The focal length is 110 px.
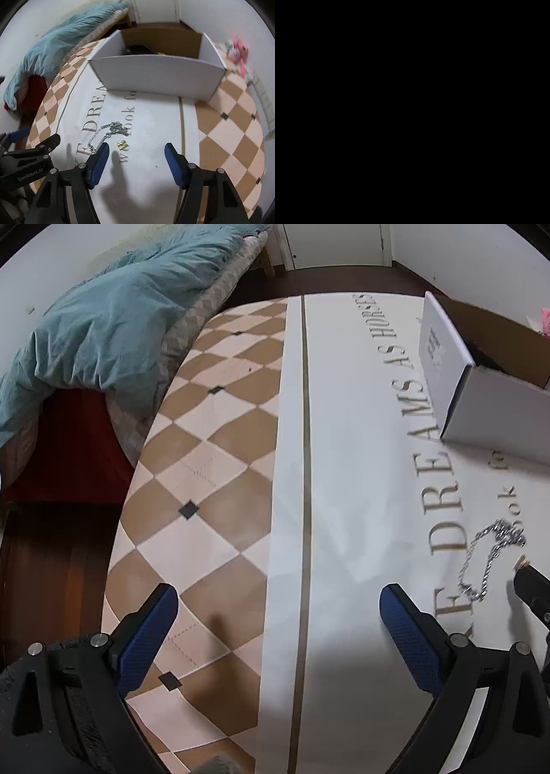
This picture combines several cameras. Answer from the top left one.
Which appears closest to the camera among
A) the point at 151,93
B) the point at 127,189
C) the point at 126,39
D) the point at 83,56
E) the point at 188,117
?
the point at 127,189

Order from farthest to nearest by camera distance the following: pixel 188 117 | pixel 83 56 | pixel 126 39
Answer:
pixel 83 56
pixel 126 39
pixel 188 117

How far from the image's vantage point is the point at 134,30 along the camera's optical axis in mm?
164

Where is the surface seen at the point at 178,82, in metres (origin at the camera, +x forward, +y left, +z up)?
(0.128, -0.055, 0.045)

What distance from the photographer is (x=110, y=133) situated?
0.147 meters

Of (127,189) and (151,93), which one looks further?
(151,93)

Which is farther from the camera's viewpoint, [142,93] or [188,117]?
[142,93]

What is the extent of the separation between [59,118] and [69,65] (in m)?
0.223

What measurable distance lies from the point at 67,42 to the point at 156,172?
0.600 metres

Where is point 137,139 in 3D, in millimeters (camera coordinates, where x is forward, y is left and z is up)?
(138, -1, -29)

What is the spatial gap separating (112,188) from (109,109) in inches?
4.62

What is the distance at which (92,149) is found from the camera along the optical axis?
14.1cm

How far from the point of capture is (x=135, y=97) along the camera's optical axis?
0.168 metres

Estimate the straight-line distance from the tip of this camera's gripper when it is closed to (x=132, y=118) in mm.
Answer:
43

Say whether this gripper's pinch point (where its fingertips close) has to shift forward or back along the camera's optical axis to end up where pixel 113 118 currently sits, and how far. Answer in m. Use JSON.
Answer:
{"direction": "forward", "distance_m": 0.028}

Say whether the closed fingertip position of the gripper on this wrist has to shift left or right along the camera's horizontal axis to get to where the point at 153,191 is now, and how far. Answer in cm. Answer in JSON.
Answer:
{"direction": "right", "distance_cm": 1.9}

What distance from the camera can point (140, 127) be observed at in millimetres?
144

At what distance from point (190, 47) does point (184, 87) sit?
119mm

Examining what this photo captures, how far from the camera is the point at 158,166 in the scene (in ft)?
0.385

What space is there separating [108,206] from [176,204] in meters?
0.088

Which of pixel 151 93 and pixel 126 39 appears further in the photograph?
pixel 126 39

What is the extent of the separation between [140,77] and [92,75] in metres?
0.144

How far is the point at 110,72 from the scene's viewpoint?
0.456ft

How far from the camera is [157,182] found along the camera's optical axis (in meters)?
0.109

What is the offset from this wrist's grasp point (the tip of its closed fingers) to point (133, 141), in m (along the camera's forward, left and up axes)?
(0.008, 0.006, 0.005)

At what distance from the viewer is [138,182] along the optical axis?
0.112 metres

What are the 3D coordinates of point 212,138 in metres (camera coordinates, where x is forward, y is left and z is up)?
(0.117, -0.105, -0.029)
